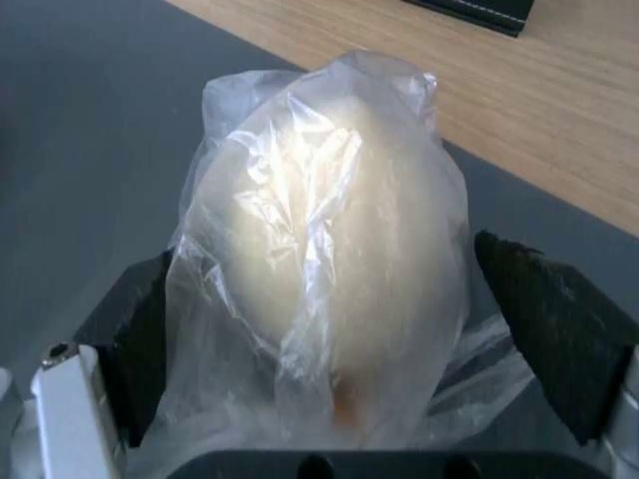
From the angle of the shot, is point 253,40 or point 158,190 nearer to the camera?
point 158,190

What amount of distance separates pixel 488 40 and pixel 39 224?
273 mm

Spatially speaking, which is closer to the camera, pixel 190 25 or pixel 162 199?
pixel 162 199

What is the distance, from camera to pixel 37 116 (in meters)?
0.174

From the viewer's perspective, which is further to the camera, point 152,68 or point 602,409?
point 152,68

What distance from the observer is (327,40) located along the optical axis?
0.215m

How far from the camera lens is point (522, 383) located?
0.375ft

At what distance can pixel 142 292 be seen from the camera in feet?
0.290

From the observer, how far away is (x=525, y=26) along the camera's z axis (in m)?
0.231

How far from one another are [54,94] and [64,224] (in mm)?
81

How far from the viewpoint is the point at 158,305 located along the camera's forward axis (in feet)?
0.304

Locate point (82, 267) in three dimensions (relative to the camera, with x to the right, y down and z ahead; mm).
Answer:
(-100, 8, 134)

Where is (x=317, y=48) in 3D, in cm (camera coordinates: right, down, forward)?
(-0.2, -9.4, 21.0)

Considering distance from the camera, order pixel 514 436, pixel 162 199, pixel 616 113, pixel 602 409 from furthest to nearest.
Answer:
pixel 616 113 > pixel 162 199 > pixel 514 436 > pixel 602 409

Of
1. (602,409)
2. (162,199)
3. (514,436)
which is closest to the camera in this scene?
(602,409)

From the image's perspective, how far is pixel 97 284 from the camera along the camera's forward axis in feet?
0.427

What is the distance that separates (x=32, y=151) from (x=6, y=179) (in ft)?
0.051

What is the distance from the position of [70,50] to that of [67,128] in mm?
60

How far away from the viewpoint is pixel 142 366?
0.083 m

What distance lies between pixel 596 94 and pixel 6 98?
34.8cm

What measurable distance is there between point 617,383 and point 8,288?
0.660ft

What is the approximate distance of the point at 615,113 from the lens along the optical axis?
0.189 metres

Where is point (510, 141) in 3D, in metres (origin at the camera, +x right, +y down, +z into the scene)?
(0.104, -0.041, 0.175)
